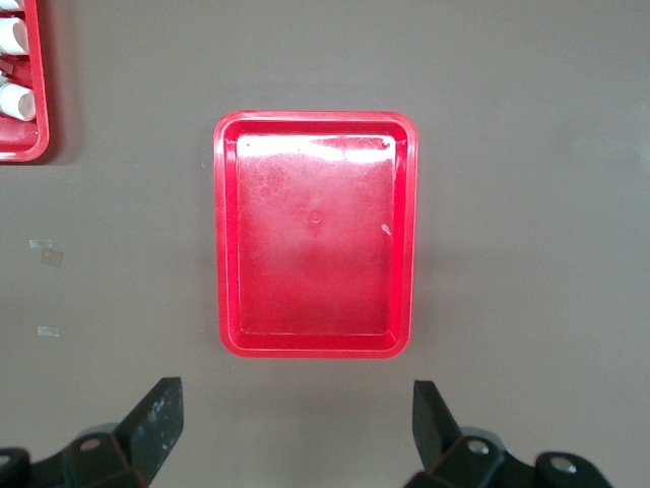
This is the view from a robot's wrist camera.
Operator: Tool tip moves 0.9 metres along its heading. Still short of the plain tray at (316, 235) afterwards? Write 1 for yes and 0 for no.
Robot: 0
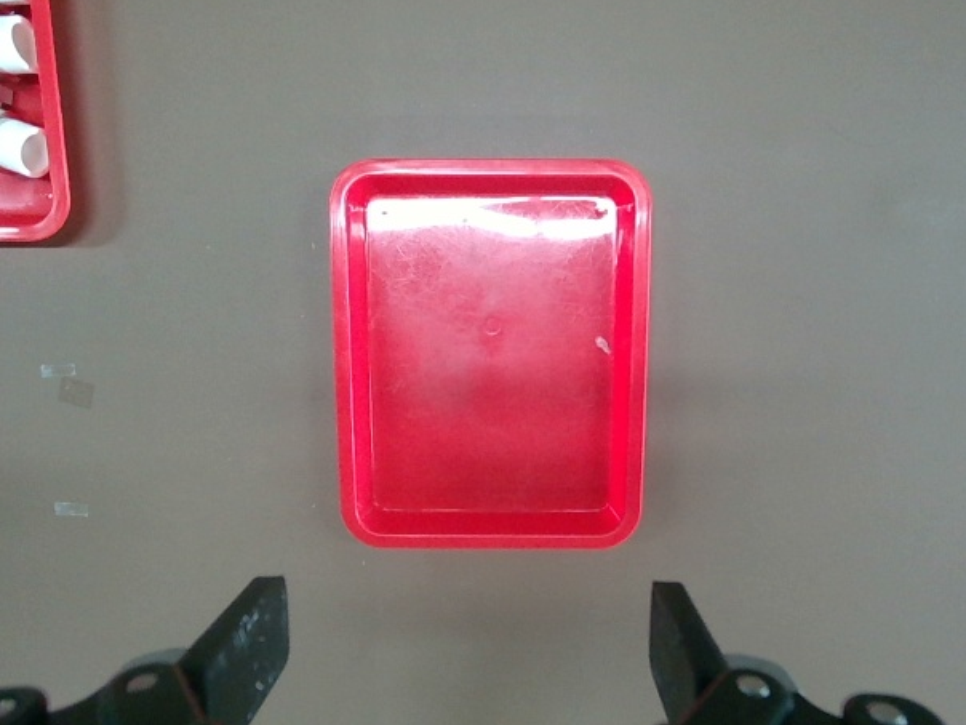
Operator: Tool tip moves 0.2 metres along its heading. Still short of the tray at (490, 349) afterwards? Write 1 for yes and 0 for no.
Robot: 1
